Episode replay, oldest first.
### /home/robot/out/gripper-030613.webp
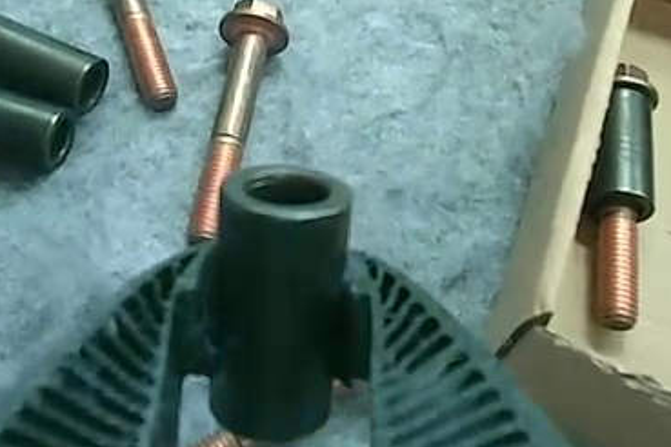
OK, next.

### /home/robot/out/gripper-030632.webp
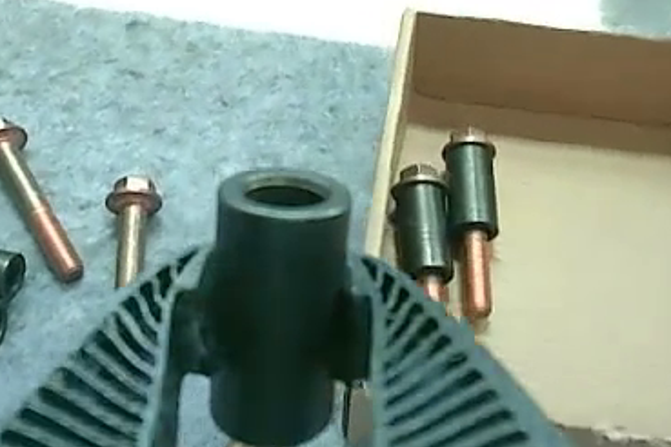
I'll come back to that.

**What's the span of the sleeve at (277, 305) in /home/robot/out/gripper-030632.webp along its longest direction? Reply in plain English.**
Measured along its longest side, the sleeve at (277, 305) in /home/robot/out/gripper-030632.webp is about 4.0 centimetres.

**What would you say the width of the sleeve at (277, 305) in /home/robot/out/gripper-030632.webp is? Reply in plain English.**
The estimated width of the sleeve at (277, 305) in /home/robot/out/gripper-030632.webp is 2.1 centimetres.

